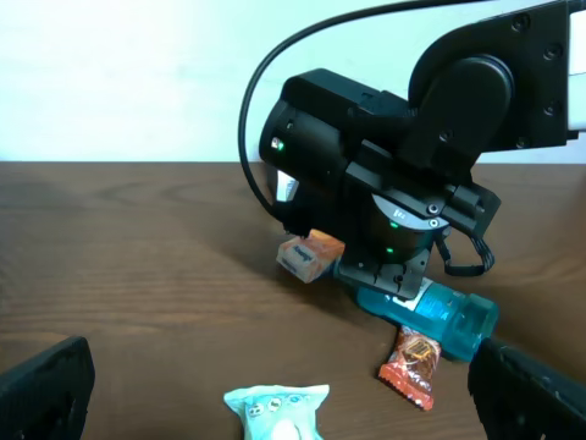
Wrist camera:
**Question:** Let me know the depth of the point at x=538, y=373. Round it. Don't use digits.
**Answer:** three inches

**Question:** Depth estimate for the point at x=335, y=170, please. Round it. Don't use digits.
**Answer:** ten inches

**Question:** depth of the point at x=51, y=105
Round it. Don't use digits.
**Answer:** twenty-two inches

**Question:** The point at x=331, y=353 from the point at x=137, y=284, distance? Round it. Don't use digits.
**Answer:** eight inches

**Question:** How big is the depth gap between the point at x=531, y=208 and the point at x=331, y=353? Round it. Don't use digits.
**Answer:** thirteen inches

